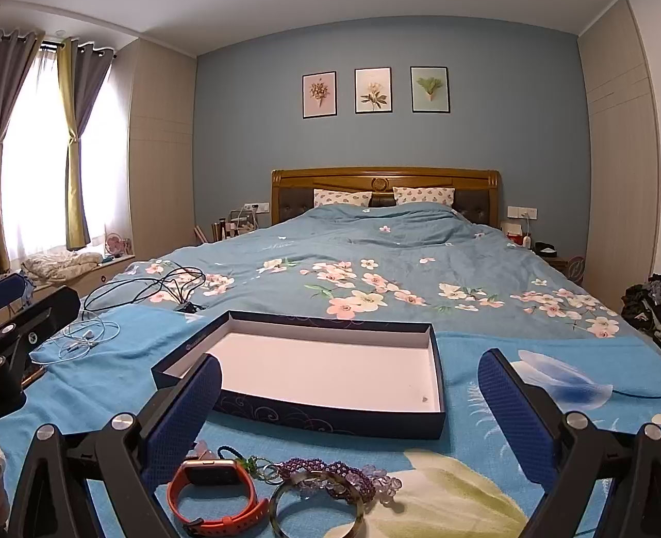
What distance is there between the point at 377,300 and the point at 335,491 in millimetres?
556

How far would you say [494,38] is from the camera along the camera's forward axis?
1.789 meters

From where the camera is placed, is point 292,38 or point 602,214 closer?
point 602,214

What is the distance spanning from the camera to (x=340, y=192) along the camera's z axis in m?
2.299

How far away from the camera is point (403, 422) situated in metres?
0.236

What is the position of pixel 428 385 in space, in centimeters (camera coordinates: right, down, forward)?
(10.5, 12.8, 31.8)

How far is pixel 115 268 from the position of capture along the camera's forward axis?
206.0cm

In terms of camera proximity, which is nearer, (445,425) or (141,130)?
(445,425)

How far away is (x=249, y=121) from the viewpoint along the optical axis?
257.1cm

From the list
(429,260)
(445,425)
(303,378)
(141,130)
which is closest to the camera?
(445,425)

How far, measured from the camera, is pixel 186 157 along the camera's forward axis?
2.739m

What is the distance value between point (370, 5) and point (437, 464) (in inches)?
108.41

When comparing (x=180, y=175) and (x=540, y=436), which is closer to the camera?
(x=540, y=436)

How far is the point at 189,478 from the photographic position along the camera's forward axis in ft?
0.606

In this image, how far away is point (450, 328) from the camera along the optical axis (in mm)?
594

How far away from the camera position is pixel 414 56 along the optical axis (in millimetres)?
2037

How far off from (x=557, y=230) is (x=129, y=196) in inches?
136.41

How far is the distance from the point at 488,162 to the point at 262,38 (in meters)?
2.283

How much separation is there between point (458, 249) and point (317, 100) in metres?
1.783

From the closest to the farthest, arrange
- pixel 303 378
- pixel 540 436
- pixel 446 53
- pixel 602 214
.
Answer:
pixel 540 436 < pixel 303 378 < pixel 602 214 < pixel 446 53

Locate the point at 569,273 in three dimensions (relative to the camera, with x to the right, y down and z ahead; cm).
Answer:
(193.0, 4.2, 203.0)

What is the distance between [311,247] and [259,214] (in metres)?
1.649

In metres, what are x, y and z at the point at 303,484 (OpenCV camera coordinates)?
(-0.022, 0.156, 0.192)
